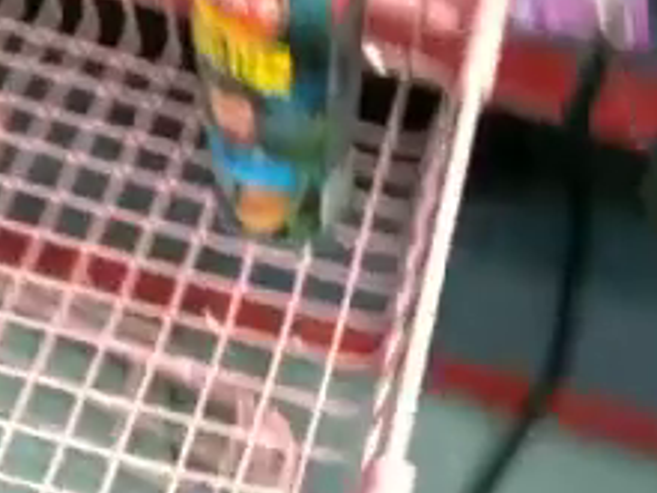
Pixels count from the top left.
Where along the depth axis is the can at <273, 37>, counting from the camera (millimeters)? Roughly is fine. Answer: 380 mm, roughly.
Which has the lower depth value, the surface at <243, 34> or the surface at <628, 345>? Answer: The surface at <243, 34> is nearer.
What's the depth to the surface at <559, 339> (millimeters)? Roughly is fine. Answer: About 1086 mm from the camera.
